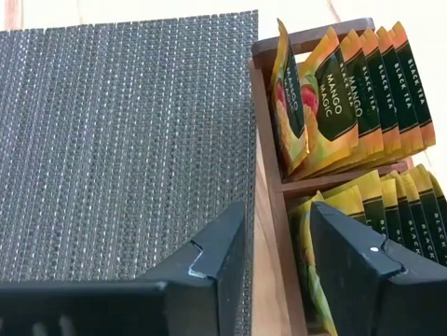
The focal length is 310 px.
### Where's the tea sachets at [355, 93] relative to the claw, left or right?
right

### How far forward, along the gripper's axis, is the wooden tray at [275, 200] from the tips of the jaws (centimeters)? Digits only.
5.3

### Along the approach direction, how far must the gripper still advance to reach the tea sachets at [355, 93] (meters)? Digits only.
0.060

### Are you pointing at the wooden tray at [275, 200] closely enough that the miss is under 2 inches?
Yes.

